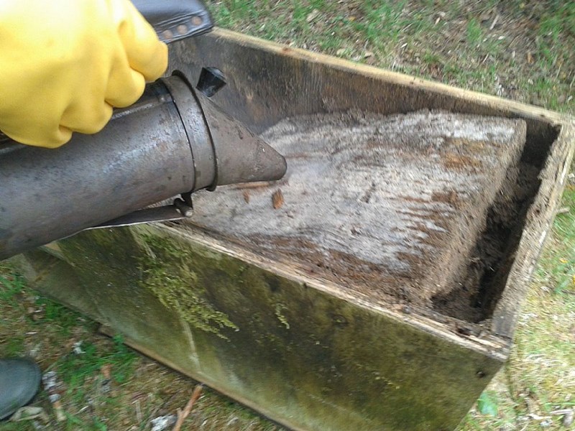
The real-world distance between point (141, 0) and the tapered nozzle tip at (240, 150) is approximately 5.4 in.
The distance between the lens and the tapered nozzle tip is 21.9 in.
Between point (72, 171) and point (295, 76), the distance is 13.1 in.
Between point (295, 76) and point (72, 171), the more distant from the lens is point (295, 76).
Along the camera's viewing axis, point (141, 0) is 19.5 in out.
The distance from the camera to point (67, 204) is 18.5 in.
